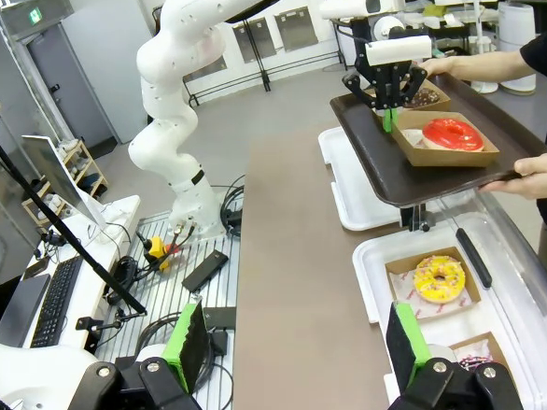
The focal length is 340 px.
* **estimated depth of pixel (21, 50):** 271 centimeters
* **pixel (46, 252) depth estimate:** 117 centimeters
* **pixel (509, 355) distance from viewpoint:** 40 centimeters
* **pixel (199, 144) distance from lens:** 343 centimeters
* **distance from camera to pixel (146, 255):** 101 centimeters
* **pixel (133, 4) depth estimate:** 324 centimeters
